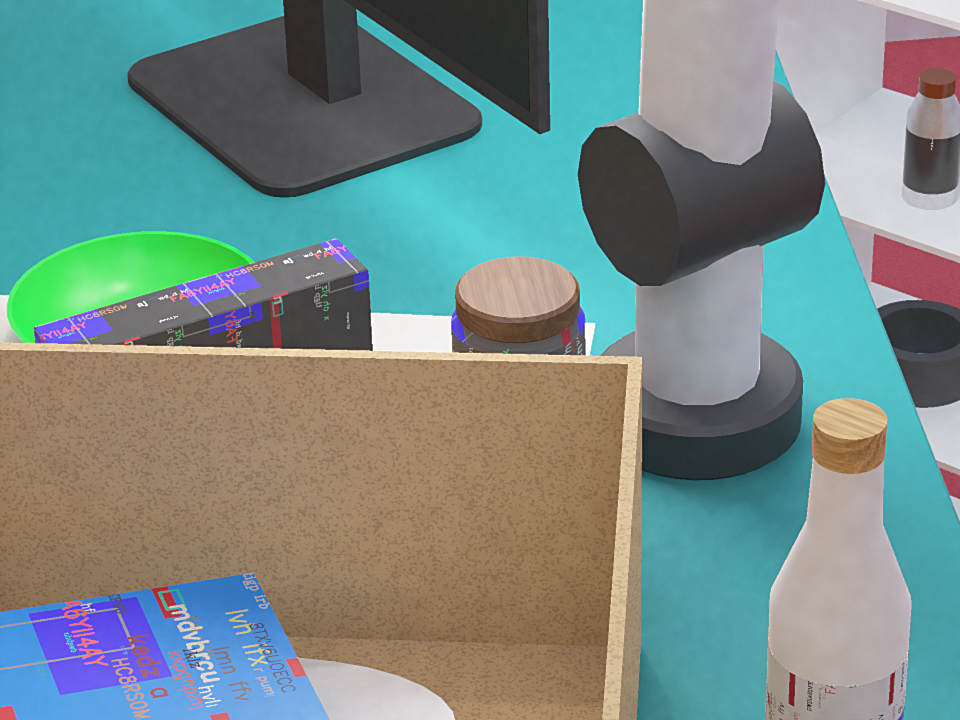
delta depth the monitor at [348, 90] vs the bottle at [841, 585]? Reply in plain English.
2.3 feet, approximately.
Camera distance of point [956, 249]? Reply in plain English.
It's about 7.5 feet away.
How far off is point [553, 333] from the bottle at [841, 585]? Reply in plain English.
Around 0.9 feet.
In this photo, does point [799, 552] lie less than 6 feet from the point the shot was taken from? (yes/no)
yes
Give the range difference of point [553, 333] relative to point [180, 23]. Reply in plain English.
Close to -2.0 feet.
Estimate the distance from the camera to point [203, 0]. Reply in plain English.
The camera is 6.6 feet from point [203, 0].
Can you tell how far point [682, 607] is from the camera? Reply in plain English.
Close to 4.6 feet.
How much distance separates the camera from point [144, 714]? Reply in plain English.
4.0 feet or so.
